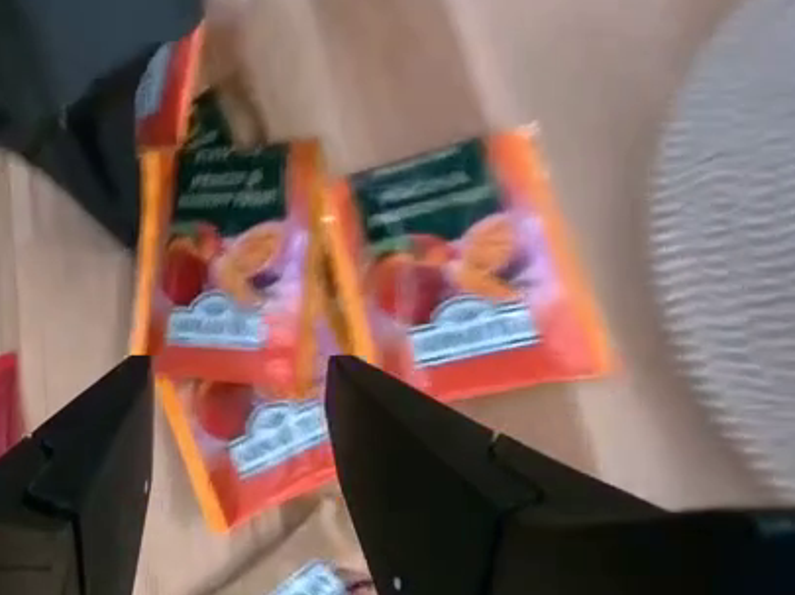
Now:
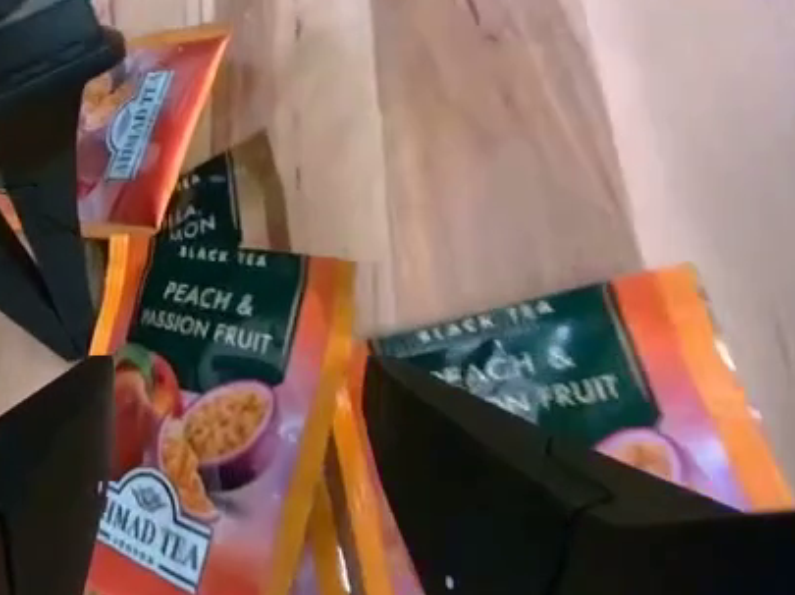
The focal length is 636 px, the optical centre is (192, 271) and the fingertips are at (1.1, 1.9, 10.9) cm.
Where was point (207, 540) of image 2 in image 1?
[258, 317]
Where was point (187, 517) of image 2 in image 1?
[242, 311]
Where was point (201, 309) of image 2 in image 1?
[222, 187]
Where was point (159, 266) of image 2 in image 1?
[185, 168]
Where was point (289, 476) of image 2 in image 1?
[303, 268]
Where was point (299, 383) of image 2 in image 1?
[297, 216]
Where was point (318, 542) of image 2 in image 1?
[326, 303]
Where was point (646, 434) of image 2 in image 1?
[498, 215]
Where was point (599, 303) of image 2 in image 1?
[472, 151]
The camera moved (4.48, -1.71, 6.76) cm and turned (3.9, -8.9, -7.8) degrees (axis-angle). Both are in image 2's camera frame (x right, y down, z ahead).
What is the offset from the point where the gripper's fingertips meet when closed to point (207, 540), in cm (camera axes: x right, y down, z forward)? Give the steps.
In image 1: (258, 317)
Lens distortion: small
Corrected for the turn = (258, 317) rotated by (-3.9, 8.9, 7.8) degrees = (351, 378)
Disparity in y = 378 − 540 = -162 px
Pixels from centre = 378 − 271 = 107 px
Depth = (focal length × move down − pixels from centre × move ahead) ÷ disparity = (636 × (-1.71) − 107 × 6.76) ÷ (-162) = (-1087.56 − 723.32) ÷ (-162) = -1810.88 ÷ (-162) = 11.2 cm
Right of the camera = (x − centre x) × depth ÷ focal length = (207 − 192) × 11.2 ÷ 636 = 0.3 cm
Down from the camera = (y − centre y) × depth ÷ focal length = (540 − 271) × 11.2 ÷ 636 = 4.7 cm
From the fingertips = (right, down, depth) − fingertips = (0.3, 4.7, 11.2) − (1.1, 1.9, 10.9) = (-0.8, 2.8, 0.3) cm
Between the fingers? no
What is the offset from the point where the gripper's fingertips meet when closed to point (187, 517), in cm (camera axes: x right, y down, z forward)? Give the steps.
In image 1: (242, 311)
Lens distortion: small
Corrected for the turn = (242, 311) rotated by (-3.9, 8.9, 7.8) degrees = (335, 370)
Disparity in x = 335 − 187 = 148 px
Pixels from centre = 335 − 192 = 143 px
Depth = (focal length × move right − pixels from centre × move ahead) ÷ disparity = (636 × 4.48 − 143 × 6.76) ÷ 148 = (2849.28 − 966.68) ÷ 148 = 1882.6 ÷ 148 = 12.7 cm
Right of the camera = (x − centre x) × depth ÷ focal length = (187 − 192) × 12.7 ÷ 636 = -0.1 cm
Down from the camera = (y − centre y) × depth ÷ focal length = (517 − 271) × 12.7 ÷ 636 = 4.9 cm
From the fingertips = (right, down, depth) − fingertips = (-0.1, 4.9, 12.7) − (1.1, 1.9, 10.9) = (-1.2, 3.0, 1.8) cm
Between the fingers? no
